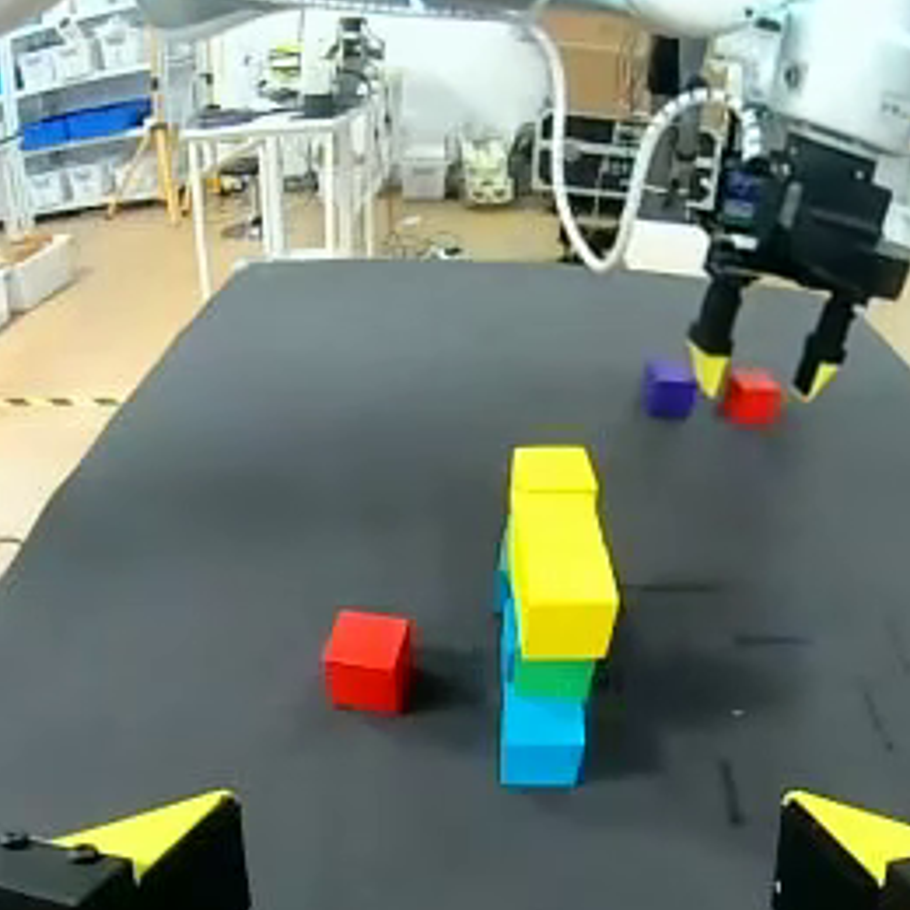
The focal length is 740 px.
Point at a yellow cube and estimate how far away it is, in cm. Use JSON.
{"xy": [565, 572], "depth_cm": 25.1}
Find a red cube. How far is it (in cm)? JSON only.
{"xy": [369, 649], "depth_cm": 29.6}
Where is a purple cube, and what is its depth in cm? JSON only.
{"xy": [673, 393], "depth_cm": 50.9}
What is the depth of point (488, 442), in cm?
47.5
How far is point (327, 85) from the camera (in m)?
1.842
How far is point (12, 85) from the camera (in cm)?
293.0
